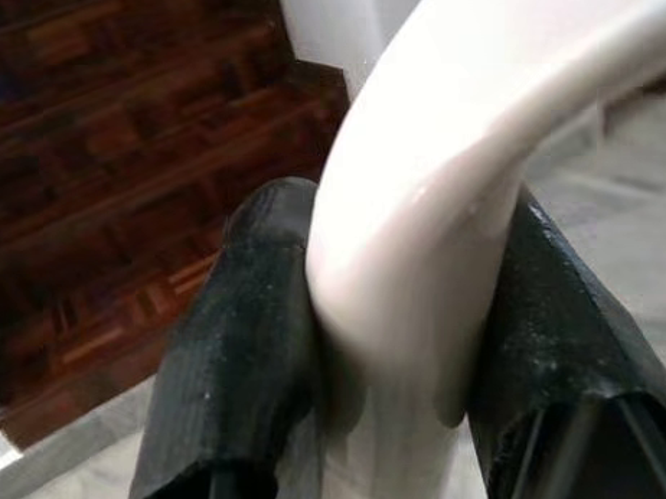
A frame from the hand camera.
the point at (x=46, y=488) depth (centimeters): 106
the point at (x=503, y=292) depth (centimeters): 7
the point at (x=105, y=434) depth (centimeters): 106
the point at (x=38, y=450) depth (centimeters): 101
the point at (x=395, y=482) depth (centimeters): 8
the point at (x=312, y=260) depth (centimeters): 7
